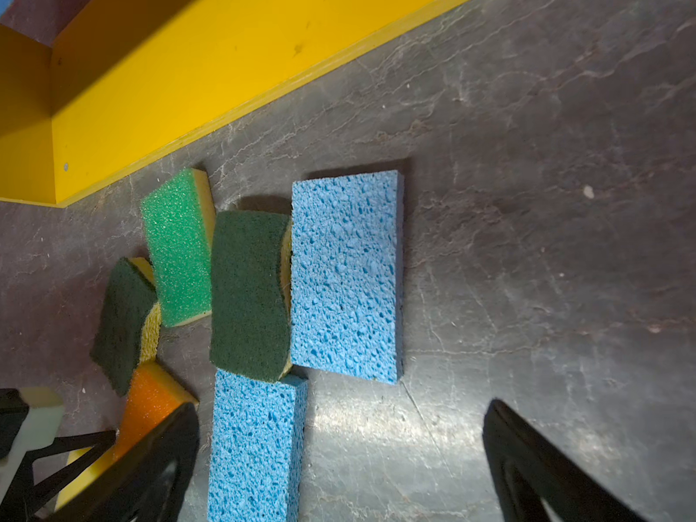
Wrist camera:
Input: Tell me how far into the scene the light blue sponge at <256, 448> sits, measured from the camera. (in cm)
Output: Roughly 21.5cm.
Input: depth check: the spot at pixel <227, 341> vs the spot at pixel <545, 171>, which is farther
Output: The spot at pixel <227, 341> is the farther one.
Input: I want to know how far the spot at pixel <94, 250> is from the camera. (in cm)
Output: Somewhere near 33.5cm.
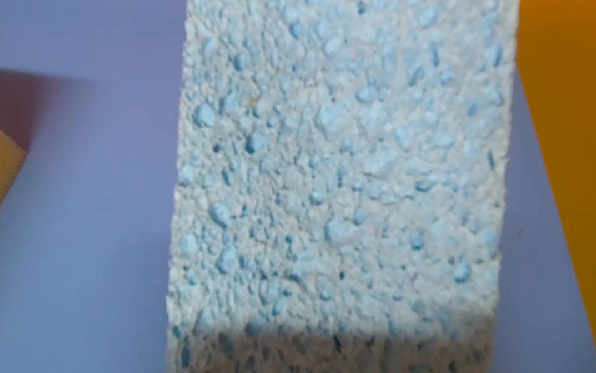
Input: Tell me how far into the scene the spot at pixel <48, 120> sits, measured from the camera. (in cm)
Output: Roughly 14.1cm.
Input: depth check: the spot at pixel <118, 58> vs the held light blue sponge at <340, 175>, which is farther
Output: The spot at pixel <118, 58> is the farther one.
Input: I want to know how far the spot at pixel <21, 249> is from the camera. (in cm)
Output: Somewhere near 12.2cm.
